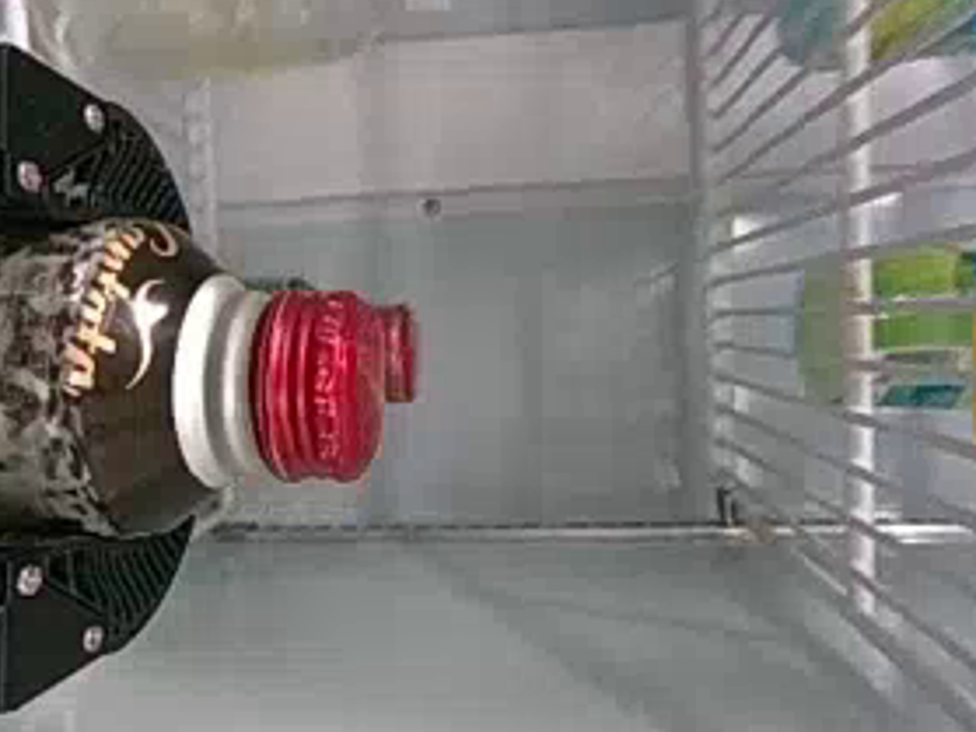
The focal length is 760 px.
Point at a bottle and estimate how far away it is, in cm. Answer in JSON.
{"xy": [57, 380], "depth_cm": 13.3}
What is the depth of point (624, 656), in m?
0.259
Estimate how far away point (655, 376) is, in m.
0.430
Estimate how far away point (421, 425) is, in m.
0.449
